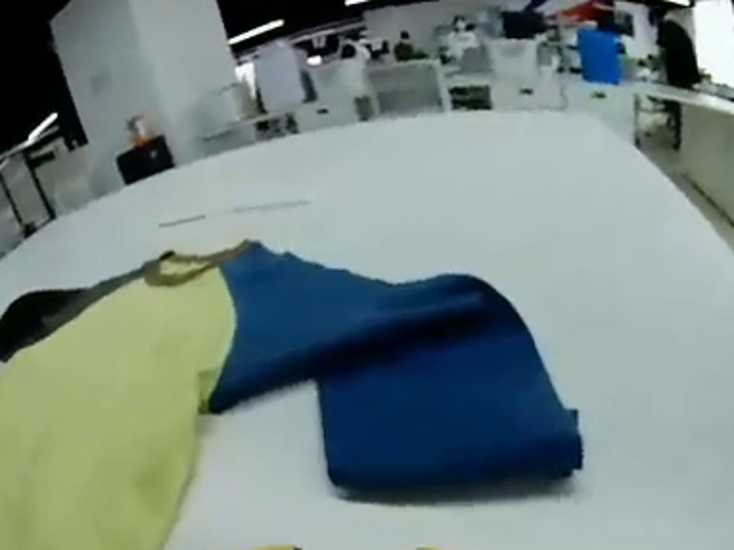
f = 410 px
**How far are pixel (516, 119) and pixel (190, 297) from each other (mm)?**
Straight-line distance, pixel (516, 119) to pixel (190, 297): 720 mm.

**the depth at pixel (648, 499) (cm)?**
Seen from the camera, pixel (648, 499) lies at a depth of 10.8 cm.

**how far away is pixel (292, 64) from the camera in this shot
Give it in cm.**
The distance from the camera to pixel (292, 64) is 232.1 cm.

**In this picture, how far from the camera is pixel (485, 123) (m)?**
The depth of pixel (485, 123) is 0.757 m.

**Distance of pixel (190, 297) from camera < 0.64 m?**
Yes.

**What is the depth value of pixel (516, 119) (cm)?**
Along the camera's viewing axis, pixel (516, 119) is 76.0 cm out.

